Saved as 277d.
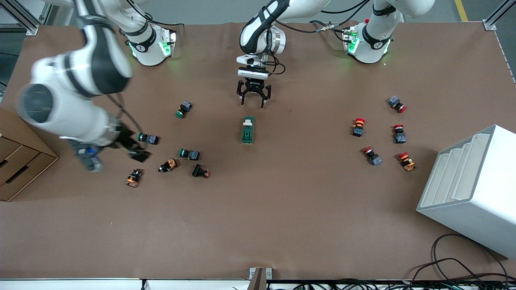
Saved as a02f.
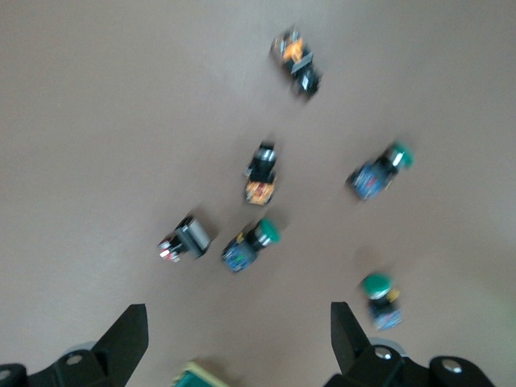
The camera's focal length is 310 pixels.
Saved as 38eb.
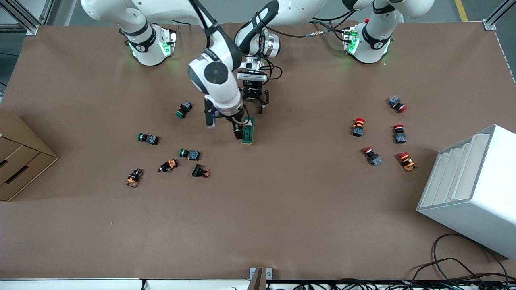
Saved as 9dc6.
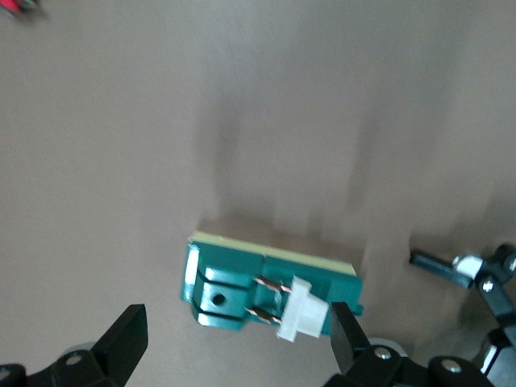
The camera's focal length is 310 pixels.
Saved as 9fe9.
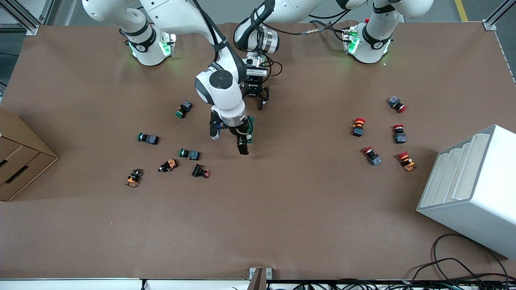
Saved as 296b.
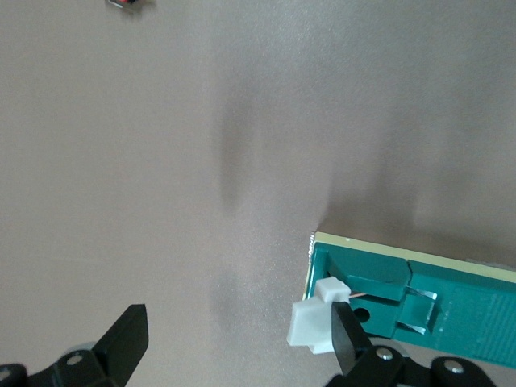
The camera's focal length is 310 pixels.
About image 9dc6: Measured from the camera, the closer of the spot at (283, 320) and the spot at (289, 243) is the spot at (283, 320).
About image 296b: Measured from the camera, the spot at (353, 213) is 19.1 cm away.
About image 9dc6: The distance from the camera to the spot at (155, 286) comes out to 24.0 cm.
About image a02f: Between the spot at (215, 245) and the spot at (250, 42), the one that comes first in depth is the spot at (250, 42).
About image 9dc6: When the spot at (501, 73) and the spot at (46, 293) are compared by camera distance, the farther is the spot at (46, 293).
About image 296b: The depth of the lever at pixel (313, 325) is 15.3 cm.
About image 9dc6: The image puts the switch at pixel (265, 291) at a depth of 19.6 cm.
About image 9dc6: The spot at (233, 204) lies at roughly 22.3 cm from the camera.
